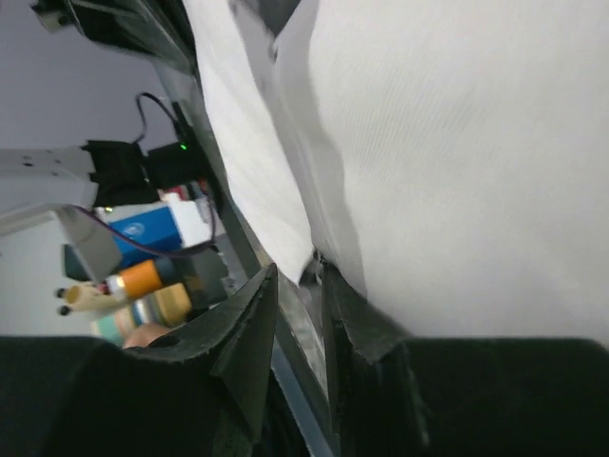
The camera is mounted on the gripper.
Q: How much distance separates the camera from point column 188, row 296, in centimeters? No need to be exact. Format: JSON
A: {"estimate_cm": 260}
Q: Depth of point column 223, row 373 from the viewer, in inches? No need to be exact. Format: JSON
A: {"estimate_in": 3}
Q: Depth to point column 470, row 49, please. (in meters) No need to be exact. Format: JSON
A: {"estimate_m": 0.06}
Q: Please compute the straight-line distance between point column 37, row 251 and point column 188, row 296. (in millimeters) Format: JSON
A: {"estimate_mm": 1320}
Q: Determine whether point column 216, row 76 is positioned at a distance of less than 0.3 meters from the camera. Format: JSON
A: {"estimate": true}
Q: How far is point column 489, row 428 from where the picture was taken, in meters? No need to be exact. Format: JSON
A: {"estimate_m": 0.03}
